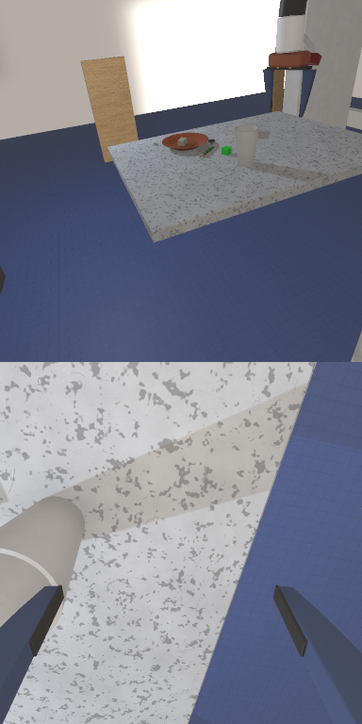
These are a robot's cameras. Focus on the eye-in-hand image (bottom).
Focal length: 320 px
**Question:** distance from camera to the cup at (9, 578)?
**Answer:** About 23.0 cm.

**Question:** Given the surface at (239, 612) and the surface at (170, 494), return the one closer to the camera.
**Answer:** The surface at (170, 494).

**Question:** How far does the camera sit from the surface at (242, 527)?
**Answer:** About 29.2 cm.

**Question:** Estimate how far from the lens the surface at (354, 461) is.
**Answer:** About 120.7 cm.

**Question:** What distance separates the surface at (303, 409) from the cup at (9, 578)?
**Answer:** About 114.2 cm.

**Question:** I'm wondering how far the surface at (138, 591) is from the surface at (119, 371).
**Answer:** About 19.3 cm.

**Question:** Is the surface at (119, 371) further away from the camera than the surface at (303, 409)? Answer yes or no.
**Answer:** No.

